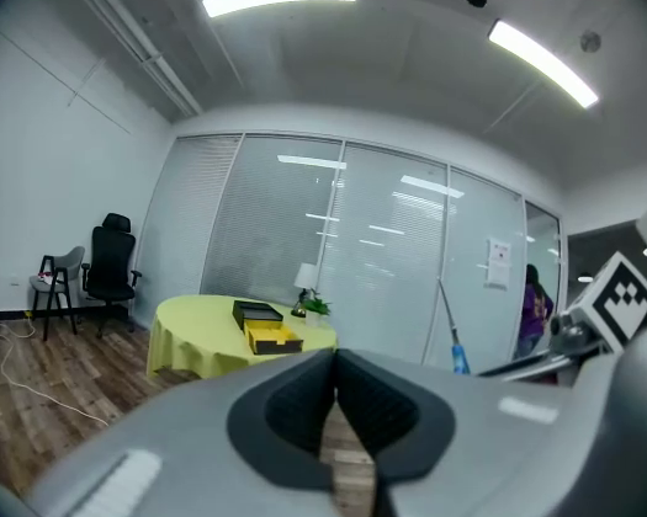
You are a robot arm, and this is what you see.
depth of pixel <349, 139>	167 centimetres.
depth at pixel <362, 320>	152 centimetres.
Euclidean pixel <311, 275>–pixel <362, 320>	63 centimetres.
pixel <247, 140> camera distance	176 centimetres.
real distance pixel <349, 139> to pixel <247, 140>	111 centimetres.
